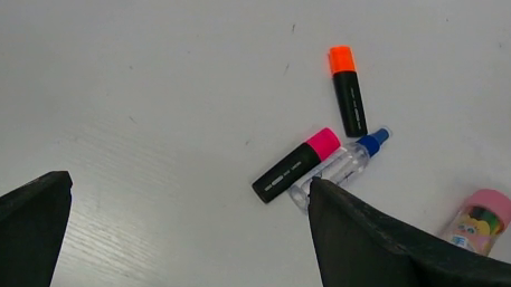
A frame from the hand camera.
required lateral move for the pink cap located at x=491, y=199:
right
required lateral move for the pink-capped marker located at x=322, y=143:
right
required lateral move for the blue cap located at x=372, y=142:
right
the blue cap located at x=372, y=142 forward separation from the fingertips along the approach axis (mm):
200
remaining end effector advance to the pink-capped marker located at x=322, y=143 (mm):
195
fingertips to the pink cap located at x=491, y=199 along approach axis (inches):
6.0
